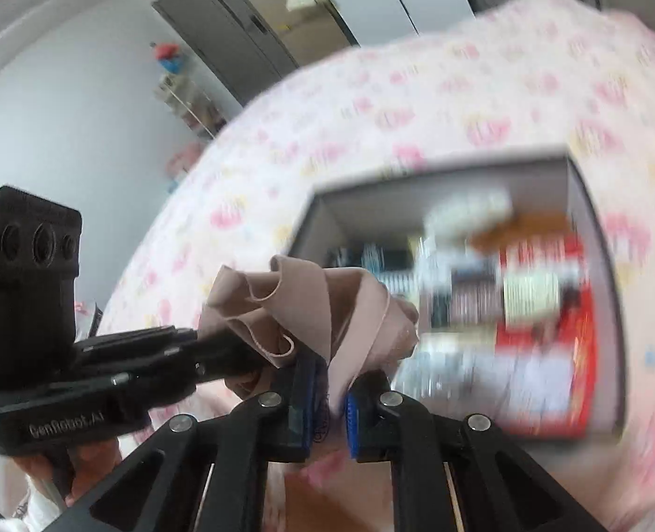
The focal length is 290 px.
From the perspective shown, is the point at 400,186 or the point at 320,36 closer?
the point at 400,186

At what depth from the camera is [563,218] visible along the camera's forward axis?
0.227 m

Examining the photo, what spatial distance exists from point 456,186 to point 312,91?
32.69 inches

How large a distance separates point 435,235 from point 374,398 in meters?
0.253

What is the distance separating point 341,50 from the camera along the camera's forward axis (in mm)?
1559

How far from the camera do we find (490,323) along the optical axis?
20.4 cm

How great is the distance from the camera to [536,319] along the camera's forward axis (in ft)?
0.594

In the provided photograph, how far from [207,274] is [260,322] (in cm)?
49.3

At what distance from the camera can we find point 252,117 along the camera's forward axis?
40.37 inches

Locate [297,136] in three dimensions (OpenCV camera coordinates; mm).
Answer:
(-79, -341, 710)

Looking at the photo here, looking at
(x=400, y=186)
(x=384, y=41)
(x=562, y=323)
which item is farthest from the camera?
(x=384, y=41)

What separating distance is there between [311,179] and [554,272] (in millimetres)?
453

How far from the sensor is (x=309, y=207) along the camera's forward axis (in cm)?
34.5

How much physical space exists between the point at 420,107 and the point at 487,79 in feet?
0.569

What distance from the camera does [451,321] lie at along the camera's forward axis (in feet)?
0.723

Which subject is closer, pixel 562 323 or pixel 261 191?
pixel 562 323

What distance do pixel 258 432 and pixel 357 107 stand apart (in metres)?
0.729

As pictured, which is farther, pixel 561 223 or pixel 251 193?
pixel 251 193

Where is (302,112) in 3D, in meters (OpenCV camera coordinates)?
(-0.077, -0.479, 0.813)

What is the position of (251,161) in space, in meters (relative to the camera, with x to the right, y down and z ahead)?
(-0.204, -0.281, 0.727)

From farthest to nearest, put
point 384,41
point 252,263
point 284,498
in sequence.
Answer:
point 384,41 → point 252,263 → point 284,498

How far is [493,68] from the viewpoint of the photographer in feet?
1.518

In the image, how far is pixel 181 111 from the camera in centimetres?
204.7
